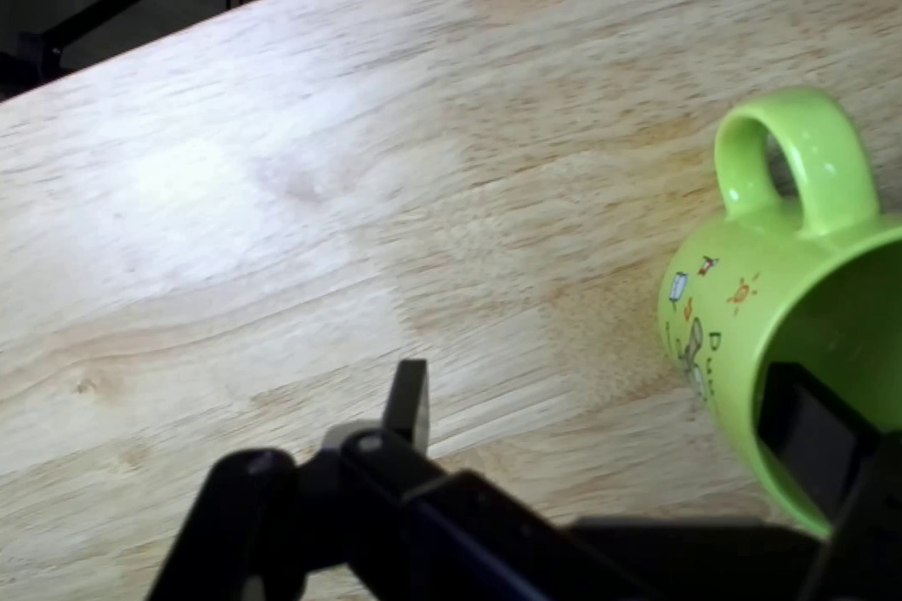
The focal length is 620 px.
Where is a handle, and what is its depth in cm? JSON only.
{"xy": [797, 113], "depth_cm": 16.4}
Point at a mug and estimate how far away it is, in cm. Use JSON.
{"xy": [839, 287], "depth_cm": 23.4}
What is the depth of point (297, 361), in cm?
25.8
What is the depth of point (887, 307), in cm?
22.7
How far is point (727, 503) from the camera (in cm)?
26.6
